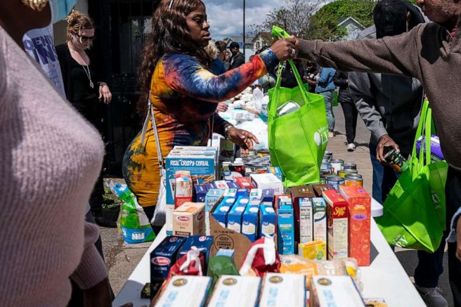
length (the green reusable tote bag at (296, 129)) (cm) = 51.8
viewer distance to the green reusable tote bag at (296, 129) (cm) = 181.0
